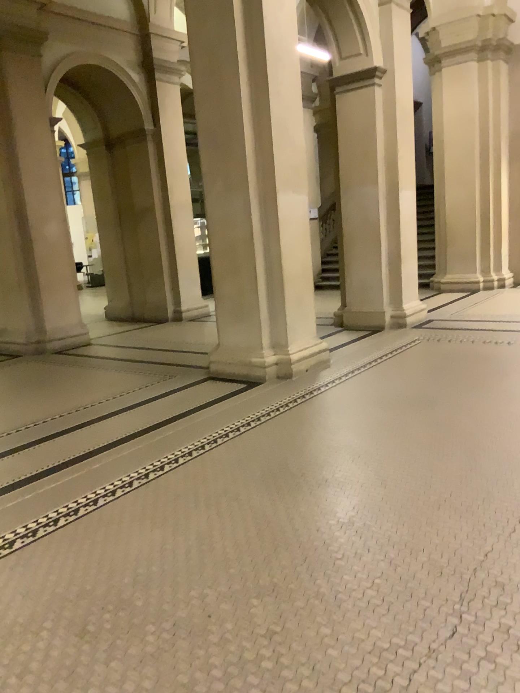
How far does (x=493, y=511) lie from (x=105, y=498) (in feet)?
6.65

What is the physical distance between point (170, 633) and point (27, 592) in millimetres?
712

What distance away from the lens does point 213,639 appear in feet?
6.63

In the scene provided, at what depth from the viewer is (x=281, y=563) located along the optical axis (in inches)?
96.2

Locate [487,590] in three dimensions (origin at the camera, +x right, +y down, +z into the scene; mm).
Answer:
(850, 935, 2146)

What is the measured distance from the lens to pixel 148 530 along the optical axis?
2820 mm

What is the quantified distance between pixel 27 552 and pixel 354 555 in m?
1.52

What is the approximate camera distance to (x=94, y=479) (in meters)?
3.50

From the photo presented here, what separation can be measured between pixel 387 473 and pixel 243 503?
827 millimetres

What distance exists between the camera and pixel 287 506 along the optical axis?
294 centimetres

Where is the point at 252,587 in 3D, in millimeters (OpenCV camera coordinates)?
(-28, 987, 2291)

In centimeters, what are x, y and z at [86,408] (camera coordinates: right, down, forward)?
(-149, 60, 498)

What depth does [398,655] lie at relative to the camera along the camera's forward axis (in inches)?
73.5

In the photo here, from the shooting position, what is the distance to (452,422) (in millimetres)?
3941

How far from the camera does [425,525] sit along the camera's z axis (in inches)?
104

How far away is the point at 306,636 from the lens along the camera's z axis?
199 cm
